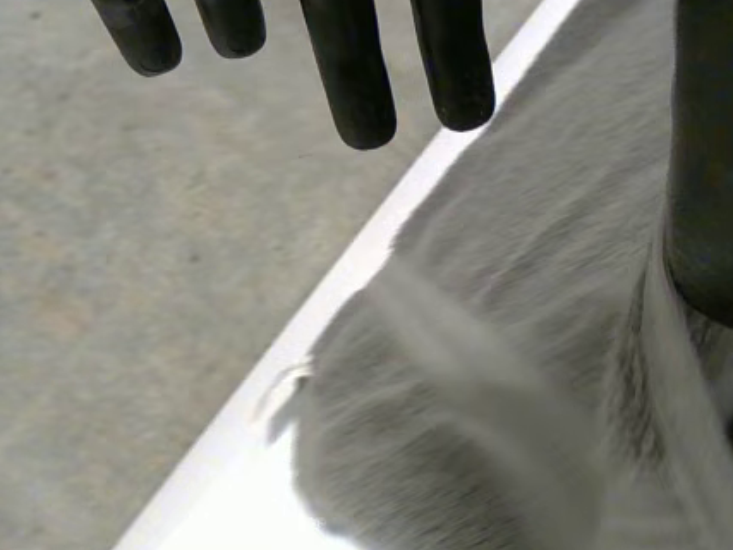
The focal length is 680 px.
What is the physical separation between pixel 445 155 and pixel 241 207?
188 millimetres

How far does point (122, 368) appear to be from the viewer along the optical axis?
583mm

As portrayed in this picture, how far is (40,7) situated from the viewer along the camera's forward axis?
0.560m

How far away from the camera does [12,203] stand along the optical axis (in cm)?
55.6

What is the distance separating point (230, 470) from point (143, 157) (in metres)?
0.274

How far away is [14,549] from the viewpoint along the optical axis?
0.560 meters

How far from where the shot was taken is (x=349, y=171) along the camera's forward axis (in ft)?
2.112

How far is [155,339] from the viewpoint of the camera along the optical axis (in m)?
0.591

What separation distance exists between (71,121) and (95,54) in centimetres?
6.0

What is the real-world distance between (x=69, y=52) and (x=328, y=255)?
0.272m

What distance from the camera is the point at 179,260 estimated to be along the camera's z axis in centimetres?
59.6

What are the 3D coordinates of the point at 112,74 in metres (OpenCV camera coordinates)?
(-0.210, -0.167, 0.577)

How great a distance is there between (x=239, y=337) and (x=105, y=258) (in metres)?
0.128

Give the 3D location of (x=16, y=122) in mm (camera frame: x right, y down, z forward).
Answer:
(-275, -121, 556)

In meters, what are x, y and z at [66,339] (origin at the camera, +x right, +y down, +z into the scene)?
(-0.239, 0.051, 0.569)

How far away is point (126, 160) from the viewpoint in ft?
1.909

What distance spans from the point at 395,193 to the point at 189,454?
0.293m

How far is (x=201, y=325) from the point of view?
60.2 centimetres
